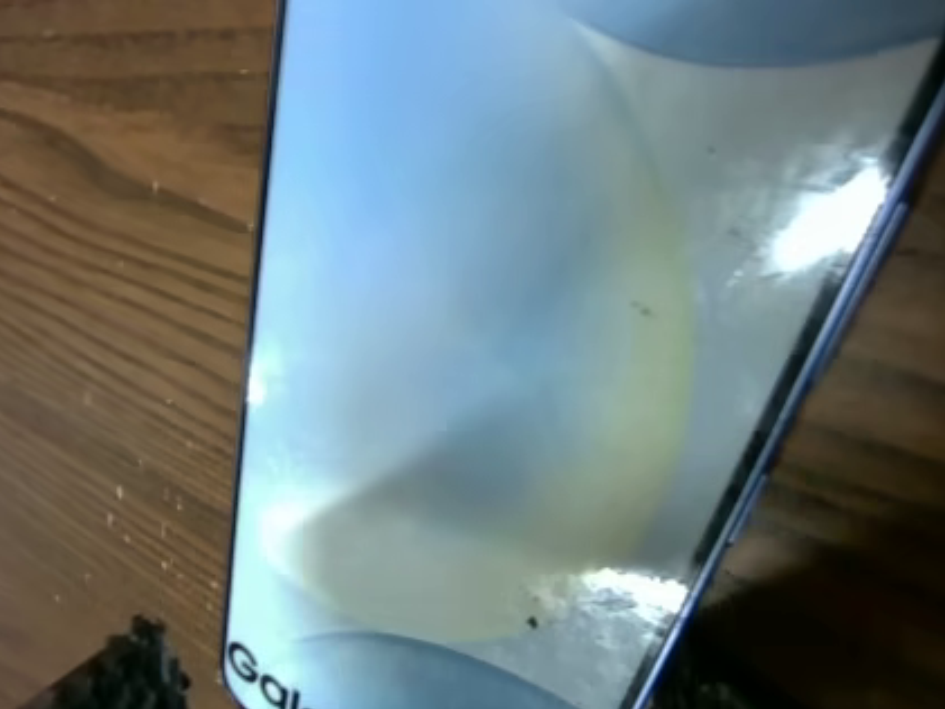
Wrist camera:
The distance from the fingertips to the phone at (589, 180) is 63 mm.
